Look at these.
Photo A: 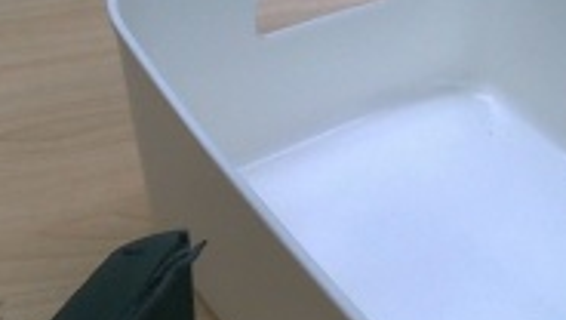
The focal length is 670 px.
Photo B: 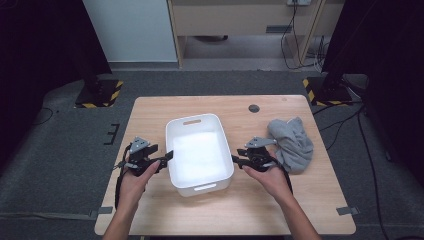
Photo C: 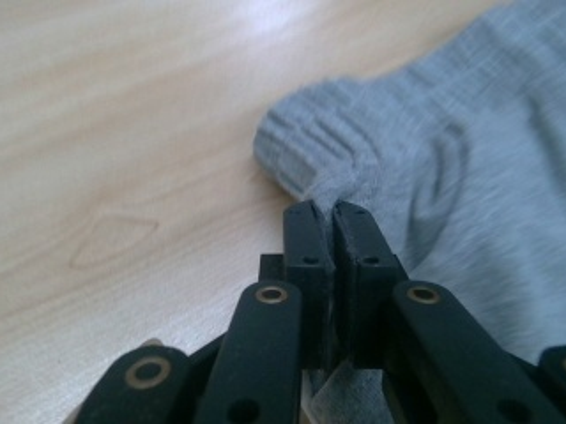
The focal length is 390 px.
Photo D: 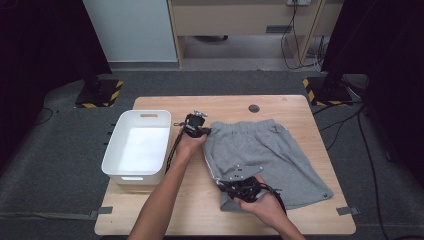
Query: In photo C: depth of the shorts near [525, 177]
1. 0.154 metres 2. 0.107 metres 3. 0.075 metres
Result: 1
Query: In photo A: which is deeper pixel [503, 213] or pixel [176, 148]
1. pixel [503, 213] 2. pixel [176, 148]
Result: 1
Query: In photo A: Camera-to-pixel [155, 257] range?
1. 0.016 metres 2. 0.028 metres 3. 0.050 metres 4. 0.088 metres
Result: 4
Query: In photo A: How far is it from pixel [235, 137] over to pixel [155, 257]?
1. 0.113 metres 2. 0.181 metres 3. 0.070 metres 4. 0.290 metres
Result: 2
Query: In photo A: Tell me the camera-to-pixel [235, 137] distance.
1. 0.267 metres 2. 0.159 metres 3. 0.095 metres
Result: 1
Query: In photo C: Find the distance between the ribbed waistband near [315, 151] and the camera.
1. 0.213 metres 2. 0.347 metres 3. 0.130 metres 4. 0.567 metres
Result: 3
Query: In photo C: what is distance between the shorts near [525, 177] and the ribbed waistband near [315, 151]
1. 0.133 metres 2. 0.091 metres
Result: 2
